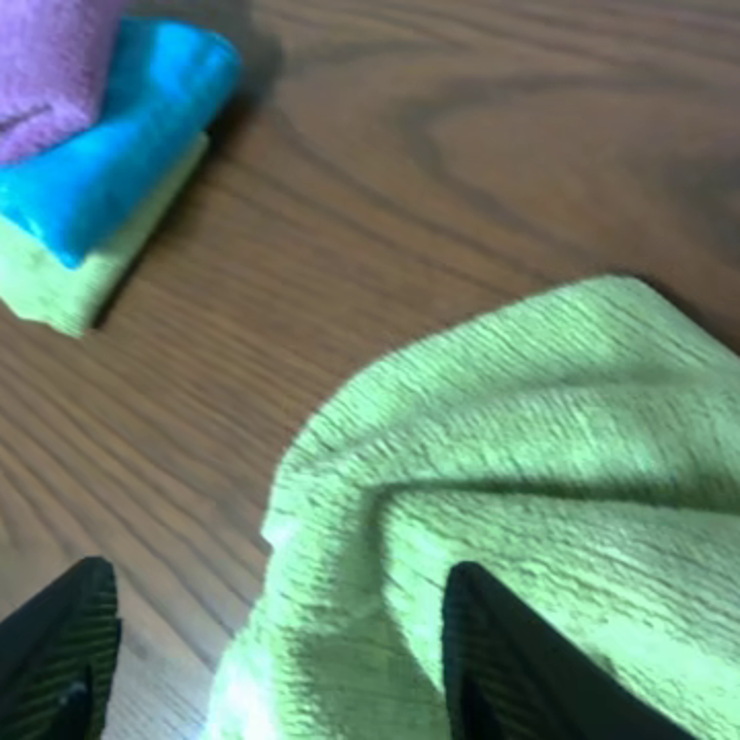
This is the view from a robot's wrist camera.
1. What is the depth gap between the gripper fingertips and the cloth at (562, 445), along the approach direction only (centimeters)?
9.1
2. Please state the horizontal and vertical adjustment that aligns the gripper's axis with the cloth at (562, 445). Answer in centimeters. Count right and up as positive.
[+8.1, -2.7]
